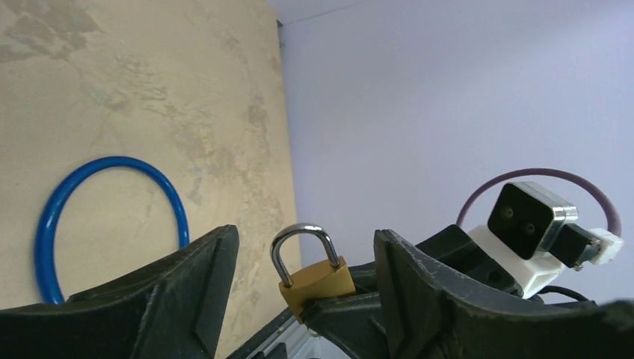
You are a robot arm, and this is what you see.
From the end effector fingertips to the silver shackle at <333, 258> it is 1.1 in.
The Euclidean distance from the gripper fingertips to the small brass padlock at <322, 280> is 1.3 in.
